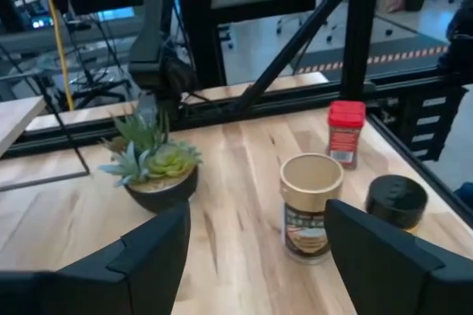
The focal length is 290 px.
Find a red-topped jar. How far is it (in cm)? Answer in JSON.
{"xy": [346, 134], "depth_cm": 39.6}
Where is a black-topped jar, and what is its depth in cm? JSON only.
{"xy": [398, 201], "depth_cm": 23.0}
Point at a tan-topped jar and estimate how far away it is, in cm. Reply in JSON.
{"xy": [311, 219], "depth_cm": 27.1}
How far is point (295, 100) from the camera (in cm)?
59.9
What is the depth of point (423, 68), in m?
0.586
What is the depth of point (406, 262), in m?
0.063
